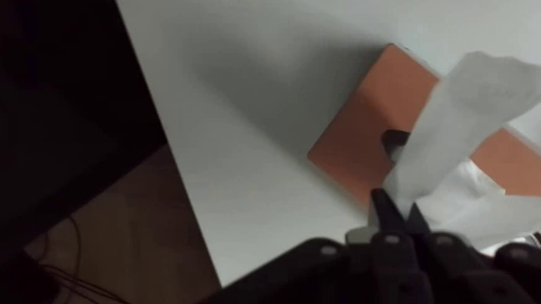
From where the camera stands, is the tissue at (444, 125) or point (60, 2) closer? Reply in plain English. Should be the tissue at (444, 125).
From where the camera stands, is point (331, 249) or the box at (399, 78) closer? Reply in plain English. Should be point (331, 249).
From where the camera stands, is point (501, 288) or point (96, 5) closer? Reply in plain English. Should be point (501, 288).
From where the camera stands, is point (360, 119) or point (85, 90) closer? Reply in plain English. Should be point (360, 119).
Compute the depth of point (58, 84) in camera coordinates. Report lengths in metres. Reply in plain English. 0.688 m, roughly.
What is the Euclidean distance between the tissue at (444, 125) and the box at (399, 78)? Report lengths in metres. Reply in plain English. Roughly 0.208 m.
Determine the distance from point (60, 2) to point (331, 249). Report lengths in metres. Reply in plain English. Best guess: 0.715 m.
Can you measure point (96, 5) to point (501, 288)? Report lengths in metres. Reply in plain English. They're about 0.740 m apart.
